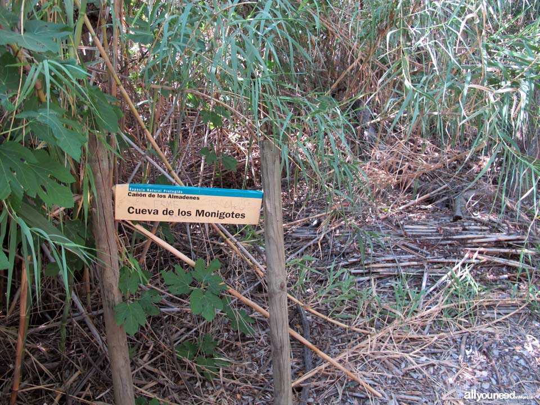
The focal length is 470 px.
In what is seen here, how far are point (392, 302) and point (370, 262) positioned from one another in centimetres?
29

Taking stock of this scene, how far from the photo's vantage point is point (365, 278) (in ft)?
8.48

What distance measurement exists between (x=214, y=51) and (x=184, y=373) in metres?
1.34

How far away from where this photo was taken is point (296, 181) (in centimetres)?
194

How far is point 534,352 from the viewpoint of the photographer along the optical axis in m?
2.22

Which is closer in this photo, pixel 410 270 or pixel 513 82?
pixel 513 82

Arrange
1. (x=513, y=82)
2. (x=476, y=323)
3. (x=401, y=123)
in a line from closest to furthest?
(x=513, y=82), (x=476, y=323), (x=401, y=123)

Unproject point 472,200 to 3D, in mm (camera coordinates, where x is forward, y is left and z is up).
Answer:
(3197, -1365, 13)

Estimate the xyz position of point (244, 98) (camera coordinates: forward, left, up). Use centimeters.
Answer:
(180, 10, 39)

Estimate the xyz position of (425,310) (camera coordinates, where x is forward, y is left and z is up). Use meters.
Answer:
(2.41, -0.79, -0.55)

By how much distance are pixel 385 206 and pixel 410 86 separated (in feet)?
4.99

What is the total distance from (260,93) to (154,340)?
123cm

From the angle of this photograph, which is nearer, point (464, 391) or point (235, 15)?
point (235, 15)

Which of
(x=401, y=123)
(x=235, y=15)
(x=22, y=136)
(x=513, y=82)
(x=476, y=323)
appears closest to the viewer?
(x=22, y=136)

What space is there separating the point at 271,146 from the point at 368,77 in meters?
1.27

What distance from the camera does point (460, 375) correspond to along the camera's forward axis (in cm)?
210

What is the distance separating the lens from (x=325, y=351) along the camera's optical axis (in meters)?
2.19

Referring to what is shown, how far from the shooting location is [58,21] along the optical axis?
4.45 ft

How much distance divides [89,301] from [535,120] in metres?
2.02

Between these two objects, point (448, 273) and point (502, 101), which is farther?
point (448, 273)

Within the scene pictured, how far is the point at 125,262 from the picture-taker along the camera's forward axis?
5.77 feet

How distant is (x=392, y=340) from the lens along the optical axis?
7.35 feet

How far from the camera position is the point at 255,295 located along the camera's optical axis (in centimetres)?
242
